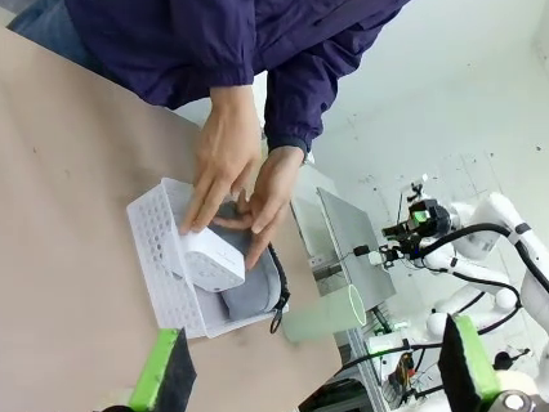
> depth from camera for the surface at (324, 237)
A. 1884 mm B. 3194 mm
A.
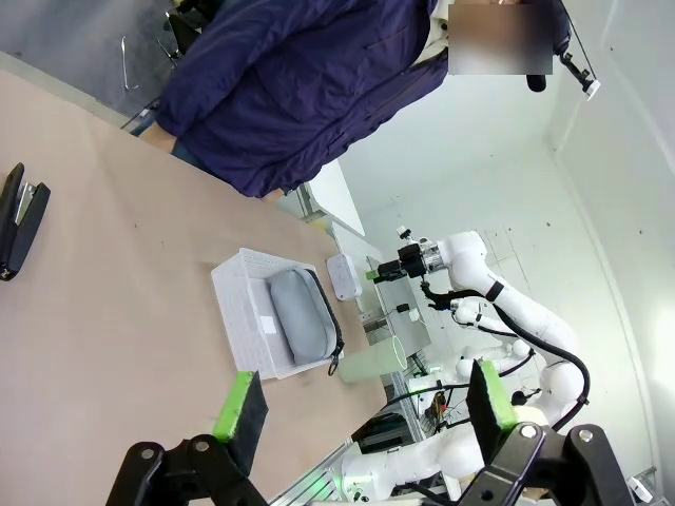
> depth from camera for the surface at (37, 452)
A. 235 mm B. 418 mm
A.
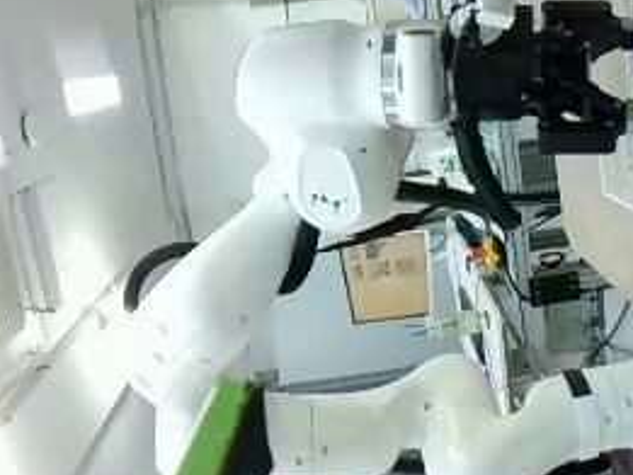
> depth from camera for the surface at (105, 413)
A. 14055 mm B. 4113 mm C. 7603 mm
B.
